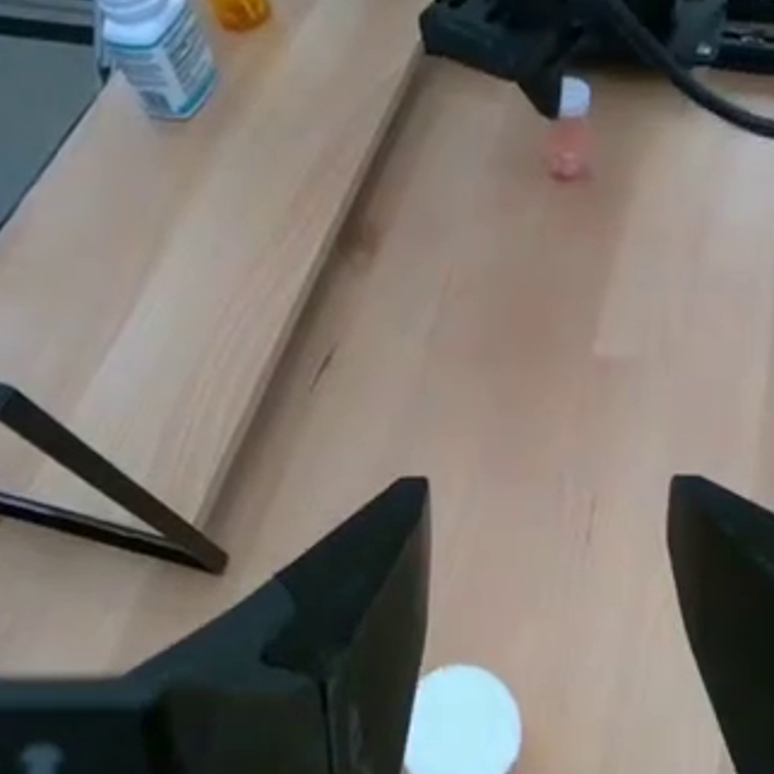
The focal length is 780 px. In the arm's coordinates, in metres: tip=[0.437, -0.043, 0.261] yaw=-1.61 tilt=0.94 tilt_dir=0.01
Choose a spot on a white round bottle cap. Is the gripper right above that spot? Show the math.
White round bottle cap: at (462, 729)
Going straight down, the gripper lands at: (549, 765)
Offset right in the image ≈ -0.031 m
Offset up in the image ≈ 0.005 m
Image right, in the arm's axes = (cos(yaw), sin(yaw)) = (cos(-1.61), sin(-1.61)) = (-0.039, -0.999)
Image up, in the arm's axes = (-sin(yaw), cos(yaw)) = (0.999, -0.039)
Move = offset right * image right + offset up * image up = -0.031 * (-0.039, -0.999) + 0.005 * (0.999, -0.039) = (0.006, 0.031) m
Goal = tip + move = (0.437, -0.043) + (0.006, 0.031) = (0.443, -0.012) m
Distance to move = sqrt(0.006^2 + 0.031^2) = 0.032 m
Lined up (within 0.02 m)? 0.032 >= 0.02, so no
